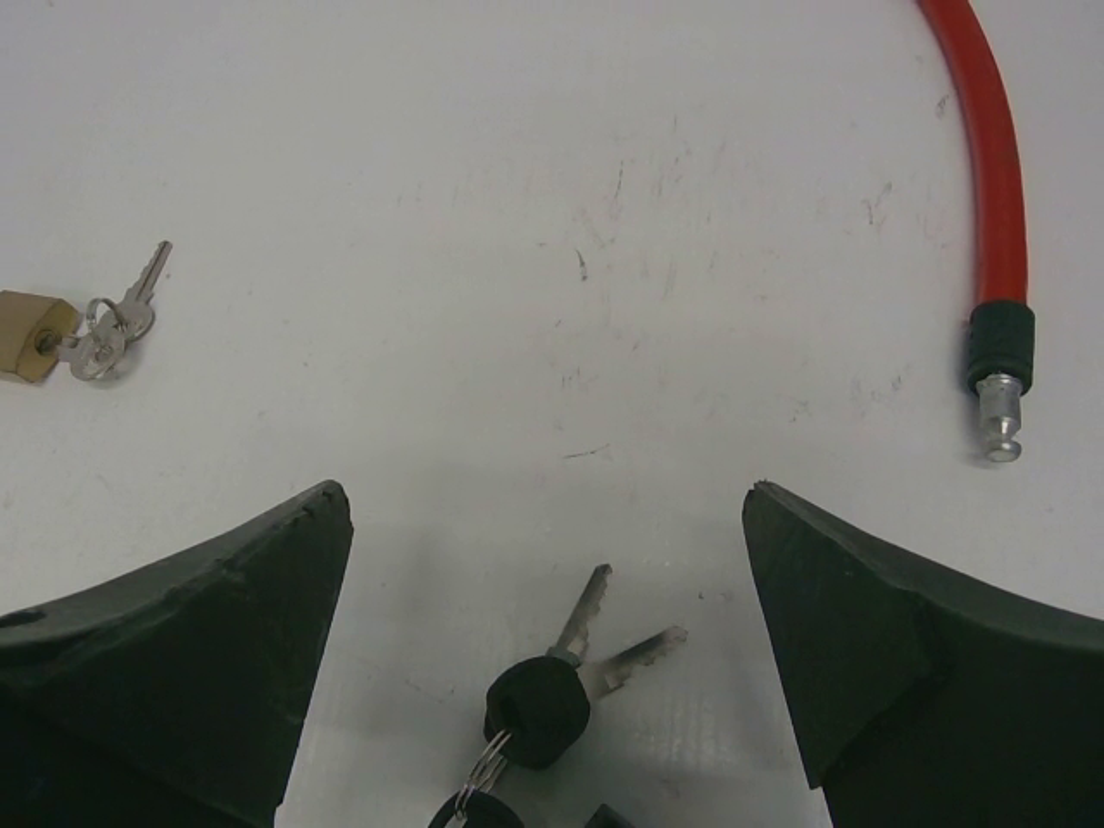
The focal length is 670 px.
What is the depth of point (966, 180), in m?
0.23
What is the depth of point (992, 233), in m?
0.21
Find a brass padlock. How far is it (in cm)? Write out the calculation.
Location: (37, 323)
Endpoints: (39, 295), (39, 380)
Span in the image = 380 - 295 = 85 px
Real span ≈ 2.9 cm
Distance from the camera = focal length * real span / span in the image = 670 * 2.9 / 85 = 22.9 cm
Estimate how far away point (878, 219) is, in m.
0.23
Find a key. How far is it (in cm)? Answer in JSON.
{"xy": [539, 702], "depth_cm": 16.0}
